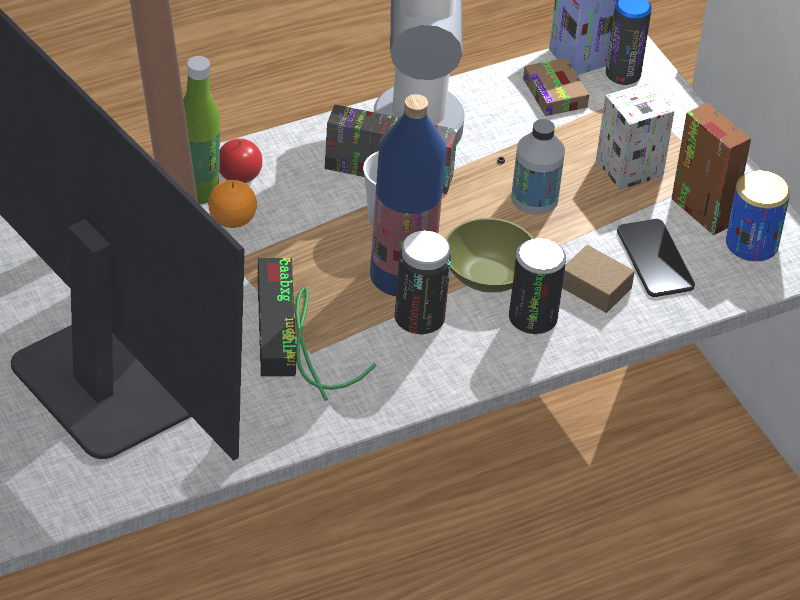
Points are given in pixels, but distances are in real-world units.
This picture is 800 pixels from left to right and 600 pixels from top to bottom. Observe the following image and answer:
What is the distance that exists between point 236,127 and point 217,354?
5.568ft

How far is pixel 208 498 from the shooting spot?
3.538m

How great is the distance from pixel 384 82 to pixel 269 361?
150.9 centimetres

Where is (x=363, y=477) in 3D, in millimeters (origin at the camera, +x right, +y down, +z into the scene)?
(-57, 278, 4411)

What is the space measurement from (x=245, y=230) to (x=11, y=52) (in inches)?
21.44

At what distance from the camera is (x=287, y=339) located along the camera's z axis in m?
3.675

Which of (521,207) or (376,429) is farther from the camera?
(521,207)

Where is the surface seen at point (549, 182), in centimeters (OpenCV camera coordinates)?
(20.6, -16.2, 388.3)

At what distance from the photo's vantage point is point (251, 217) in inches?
151.53

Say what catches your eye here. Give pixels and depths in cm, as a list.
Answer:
- bowl (486, 253): 385.4 cm
- bottle (538, 170): 386.3 cm

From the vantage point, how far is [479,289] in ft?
12.382

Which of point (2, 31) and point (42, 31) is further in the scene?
point (42, 31)

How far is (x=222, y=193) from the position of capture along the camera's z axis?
3830mm

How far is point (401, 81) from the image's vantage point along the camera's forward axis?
3941 millimetres

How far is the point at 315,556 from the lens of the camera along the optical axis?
429.3cm

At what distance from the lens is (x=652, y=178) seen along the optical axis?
398.5cm

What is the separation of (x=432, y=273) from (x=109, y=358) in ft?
1.426

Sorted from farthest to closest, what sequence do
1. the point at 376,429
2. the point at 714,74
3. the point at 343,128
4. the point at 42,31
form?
the point at 42,31
the point at 714,74
the point at 343,128
the point at 376,429
